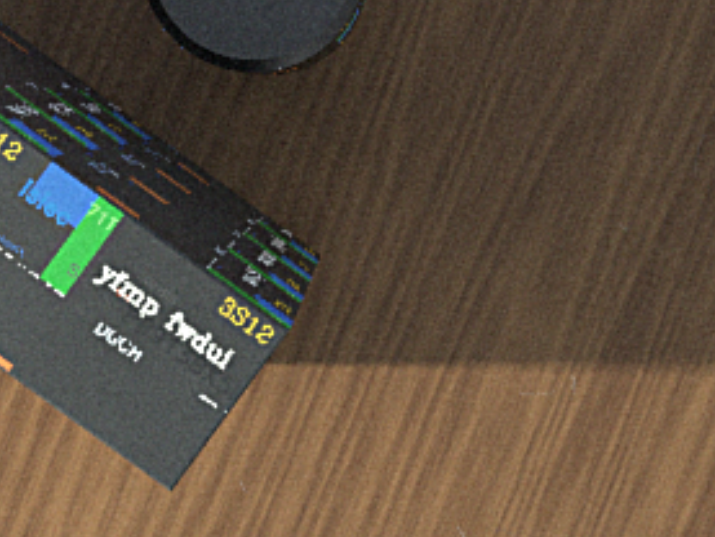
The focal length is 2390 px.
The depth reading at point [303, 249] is 87 centimetres.
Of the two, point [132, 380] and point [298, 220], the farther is point [298, 220].
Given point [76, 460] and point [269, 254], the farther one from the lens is point [76, 460].
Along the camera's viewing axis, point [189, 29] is 78 centimetres out.
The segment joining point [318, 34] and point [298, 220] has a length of 13 centimetres.
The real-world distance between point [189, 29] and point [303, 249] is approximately 12 centimetres.
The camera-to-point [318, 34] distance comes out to 78 centimetres.
